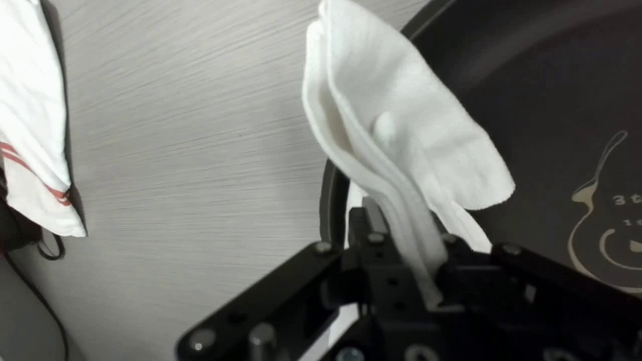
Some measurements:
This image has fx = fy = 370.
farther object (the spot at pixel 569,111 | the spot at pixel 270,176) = the spot at pixel 270,176
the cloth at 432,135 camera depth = 18.1 cm
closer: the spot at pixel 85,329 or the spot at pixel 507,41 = the spot at pixel 507,41
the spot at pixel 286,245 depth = 33.7 cm
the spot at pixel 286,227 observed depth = 32.6 cm
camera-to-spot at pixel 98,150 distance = 41.3 cm
